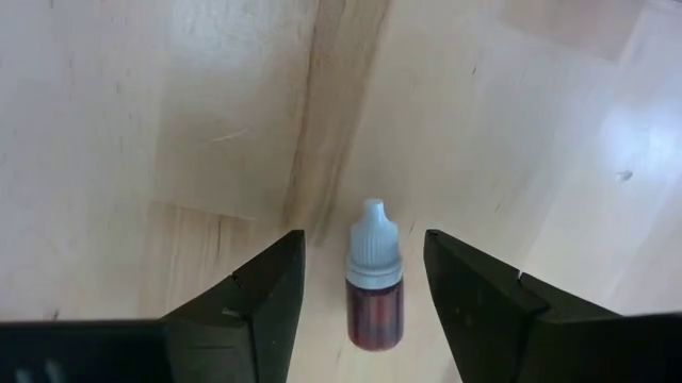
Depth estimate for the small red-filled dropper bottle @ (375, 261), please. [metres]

0.104 metres.

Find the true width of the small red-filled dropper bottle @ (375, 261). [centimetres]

1.7 centimetres.

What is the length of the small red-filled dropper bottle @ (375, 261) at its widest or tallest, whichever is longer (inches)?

1.9 inches.

